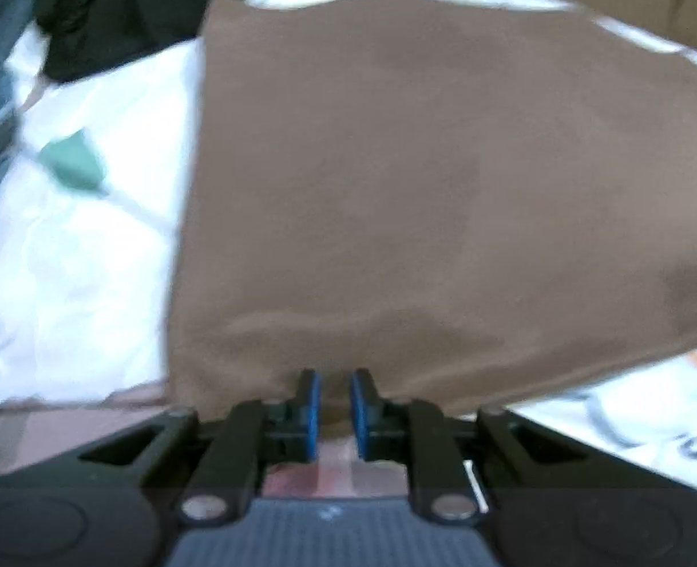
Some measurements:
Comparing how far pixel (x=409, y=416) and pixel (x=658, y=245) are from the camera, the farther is pixel (x=658, y=245).
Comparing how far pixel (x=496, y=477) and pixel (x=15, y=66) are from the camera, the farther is pixel (x=15, y=66).
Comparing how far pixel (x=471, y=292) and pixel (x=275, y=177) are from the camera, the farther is pixel (x=275, y=177).
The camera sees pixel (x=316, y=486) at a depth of 15 cm.
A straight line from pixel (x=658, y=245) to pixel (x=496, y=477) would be 21 cm long.
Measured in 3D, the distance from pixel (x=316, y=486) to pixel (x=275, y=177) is 15 cm.
